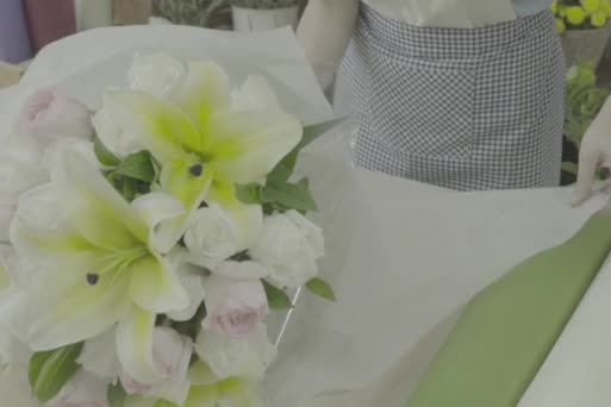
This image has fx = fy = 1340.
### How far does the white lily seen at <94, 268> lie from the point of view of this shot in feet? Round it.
4 ft

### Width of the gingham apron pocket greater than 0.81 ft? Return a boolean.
false

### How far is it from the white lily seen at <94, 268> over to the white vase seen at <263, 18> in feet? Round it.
5 ft

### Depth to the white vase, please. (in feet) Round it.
9 ft

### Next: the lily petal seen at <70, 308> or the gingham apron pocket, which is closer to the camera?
the lily petal

